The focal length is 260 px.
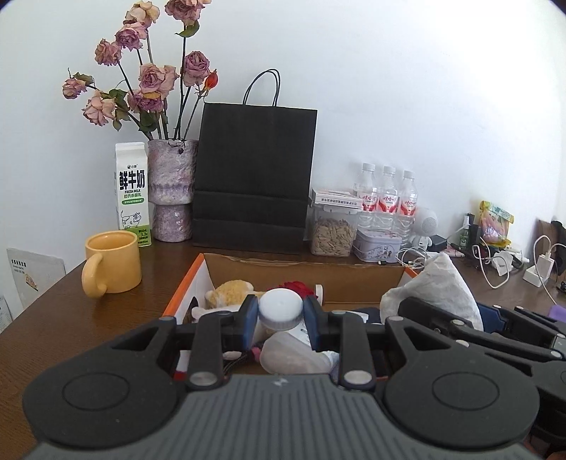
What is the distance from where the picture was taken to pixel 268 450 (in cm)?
3.7

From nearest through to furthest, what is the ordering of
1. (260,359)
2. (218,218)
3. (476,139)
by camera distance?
(260,359)
(218,218)
(476,139)

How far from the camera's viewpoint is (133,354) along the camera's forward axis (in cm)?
6.3

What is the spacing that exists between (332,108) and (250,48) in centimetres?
27.1

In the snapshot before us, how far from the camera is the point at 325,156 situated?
658 millimetres

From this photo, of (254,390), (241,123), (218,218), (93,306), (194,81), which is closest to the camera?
(254,390)

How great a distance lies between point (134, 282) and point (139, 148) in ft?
0.988

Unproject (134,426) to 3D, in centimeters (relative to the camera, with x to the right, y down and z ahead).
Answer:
(-3.0, 3.9, 3.7)

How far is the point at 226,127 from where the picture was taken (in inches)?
20.85

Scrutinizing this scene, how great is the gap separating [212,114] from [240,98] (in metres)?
0.126

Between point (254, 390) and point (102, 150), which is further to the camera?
point (102, 150)

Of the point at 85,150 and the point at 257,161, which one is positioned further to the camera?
the point at 85,150

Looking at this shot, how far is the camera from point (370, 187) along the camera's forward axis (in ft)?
2.151

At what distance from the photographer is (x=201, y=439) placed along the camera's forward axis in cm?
3.8

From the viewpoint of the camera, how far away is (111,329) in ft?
0.915

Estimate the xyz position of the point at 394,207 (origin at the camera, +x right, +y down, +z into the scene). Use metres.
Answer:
(0.301, -0.076, 0.655)

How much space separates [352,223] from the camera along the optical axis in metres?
0.599

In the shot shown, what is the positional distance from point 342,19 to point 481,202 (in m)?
0.713

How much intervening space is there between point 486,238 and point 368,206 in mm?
485

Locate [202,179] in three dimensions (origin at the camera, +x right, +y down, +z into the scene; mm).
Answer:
(-175, -125, 557)

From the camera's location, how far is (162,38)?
1.731ft

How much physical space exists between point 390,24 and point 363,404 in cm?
87.2

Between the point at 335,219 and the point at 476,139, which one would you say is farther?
the point at 476,139
